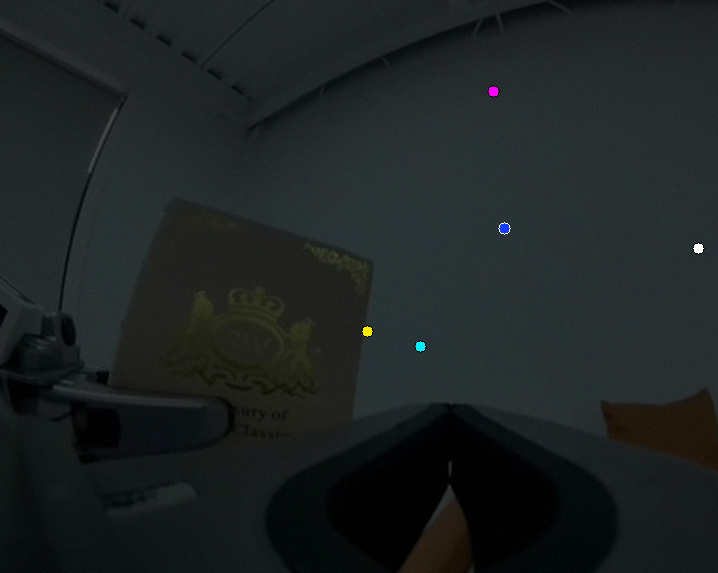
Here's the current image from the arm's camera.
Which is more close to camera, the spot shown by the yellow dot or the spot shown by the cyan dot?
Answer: spot shown by the cyan dot
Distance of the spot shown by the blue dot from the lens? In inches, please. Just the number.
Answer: 35.0
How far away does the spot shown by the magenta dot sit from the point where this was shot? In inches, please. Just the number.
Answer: 38.6
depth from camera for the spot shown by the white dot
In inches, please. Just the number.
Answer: 18.0
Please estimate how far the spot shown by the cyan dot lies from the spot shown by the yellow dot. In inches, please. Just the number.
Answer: 9.8
